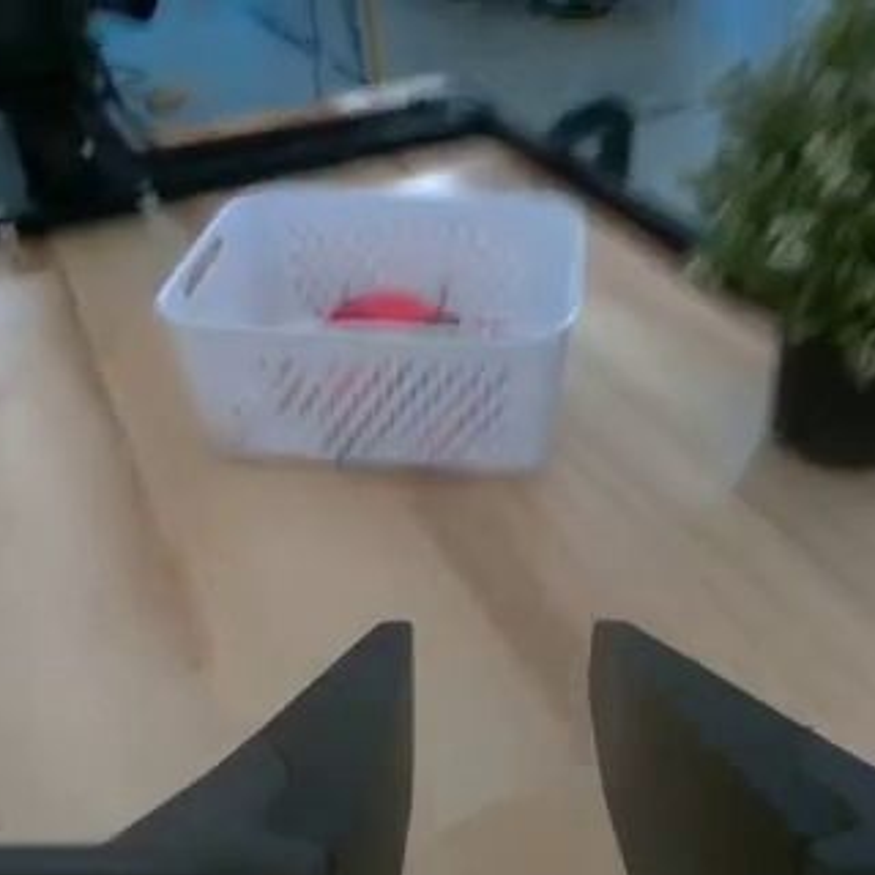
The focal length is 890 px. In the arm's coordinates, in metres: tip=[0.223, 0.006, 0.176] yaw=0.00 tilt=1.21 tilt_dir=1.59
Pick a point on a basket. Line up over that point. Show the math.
Basket: at (386, 395)
Going straight down, the gripper lands: below the picture
Offset right in the picture ≈ -0.040 m
Offset up in the picture ≈ 0.268 m
Picture right, in the arm's axes = (cos(yaw), sin(yaw)) = (cos(0.00), sin(0.00)) = (1.000, 0.000)
Picture up, in the arm's axes = (-sin(yaw), cos(yaw)) = (0.000, 1.000)
Move = offset right · picture right + offset up · picture up = -0.040 · (1.000, 0.000) + 0.268 · (0.000, 1.000) = (-0.040, 0.268) m
Target = tip + move = (0.223, 0.006) + (-0.040, 0.268) = (0.183, 0.274) m
Distance to move = √((-0.040)² + 0.268²) = 0.271 m
Lined up already (within 0.02 m)? 0.271 ≥ 0.02, so no
